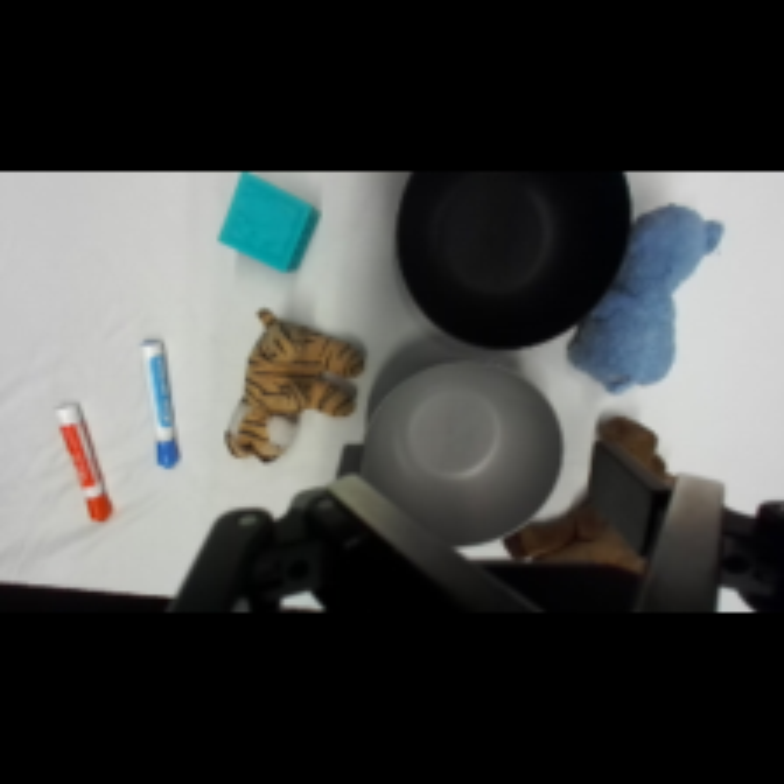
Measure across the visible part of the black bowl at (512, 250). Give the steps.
True size ≈ 17.4 cm
Opposite edges: (400, 260), (621, 260)
Apparent size = 621 - 400 = 221 px
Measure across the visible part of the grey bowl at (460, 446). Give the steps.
True size ≈ 17.2 cm
Opposite edges: (395, 390), (541, 504)
Apparent size = sqrt((541 - 395)^2 + (504 - 390)^2) = 185 px
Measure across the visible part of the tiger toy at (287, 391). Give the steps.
True size ≈ 9.3 cm
Opposite edges: (246, 381), (351, 408)
Apparent size = sqrt((351 - 246)^2 + (408 - 381)^2) = 108 px
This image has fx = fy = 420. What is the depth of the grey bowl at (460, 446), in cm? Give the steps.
Depth = focal length * true size / apparent size = 420 * 17.2 / 185 = 39.0 cm
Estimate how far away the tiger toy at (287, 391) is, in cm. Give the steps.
Depth = focal length * true size / apparent size = 420 * 9.3 / 108 = 36.2 cm
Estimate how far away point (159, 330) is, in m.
0.390
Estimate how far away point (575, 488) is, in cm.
44.4
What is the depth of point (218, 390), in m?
0.407
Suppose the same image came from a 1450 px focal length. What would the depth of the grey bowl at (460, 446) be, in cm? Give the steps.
Depth = focal length * true size / apparent size = 1450 * 17.2 / 185 = 134.8 cm
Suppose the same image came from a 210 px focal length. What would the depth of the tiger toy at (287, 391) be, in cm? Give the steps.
Depth = focal length * true size / apparent size = 210 * 9.3 / 108 = 18.1 cm
